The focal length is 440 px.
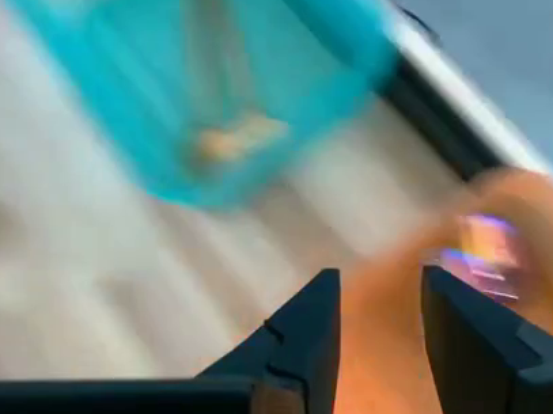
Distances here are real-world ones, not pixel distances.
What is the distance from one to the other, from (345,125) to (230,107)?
66 millimetres

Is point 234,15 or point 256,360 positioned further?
point 234,15

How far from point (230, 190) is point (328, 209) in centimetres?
5.2

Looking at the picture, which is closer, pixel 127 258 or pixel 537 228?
pixel 537 228

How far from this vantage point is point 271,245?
0.238 metres

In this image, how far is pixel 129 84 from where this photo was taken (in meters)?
0.273

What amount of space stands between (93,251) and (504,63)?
118.0 cm

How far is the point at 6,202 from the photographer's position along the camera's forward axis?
26.9cm

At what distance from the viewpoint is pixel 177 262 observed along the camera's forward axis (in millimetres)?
244

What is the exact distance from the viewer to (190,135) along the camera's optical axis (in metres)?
0.259

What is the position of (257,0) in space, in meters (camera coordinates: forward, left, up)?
(0.273, 0.011, 0.126)

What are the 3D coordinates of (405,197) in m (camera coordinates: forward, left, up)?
(0.232, -0.070, 0.005)

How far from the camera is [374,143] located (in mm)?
241

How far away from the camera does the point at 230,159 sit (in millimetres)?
250

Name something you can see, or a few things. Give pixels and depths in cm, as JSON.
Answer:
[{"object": "iridescent spoon", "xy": [484, 254], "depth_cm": 17.2}]

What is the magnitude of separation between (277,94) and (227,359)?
0.209 meters

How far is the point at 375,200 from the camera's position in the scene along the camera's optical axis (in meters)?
0.234

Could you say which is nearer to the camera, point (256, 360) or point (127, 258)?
point (256, 360)
